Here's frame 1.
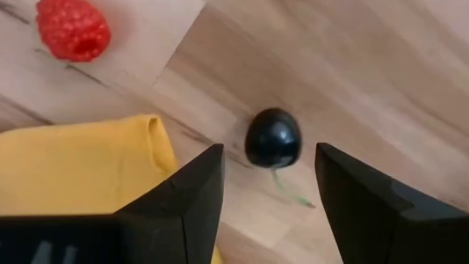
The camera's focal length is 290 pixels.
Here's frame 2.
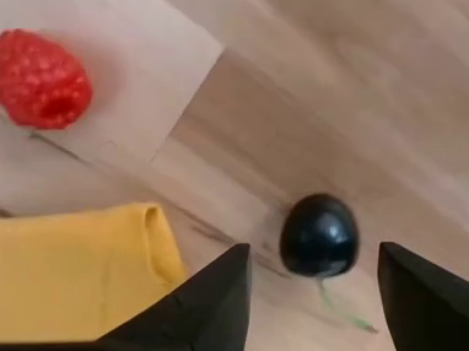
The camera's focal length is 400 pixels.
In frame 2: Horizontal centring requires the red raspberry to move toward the right.
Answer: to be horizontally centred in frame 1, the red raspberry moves right.
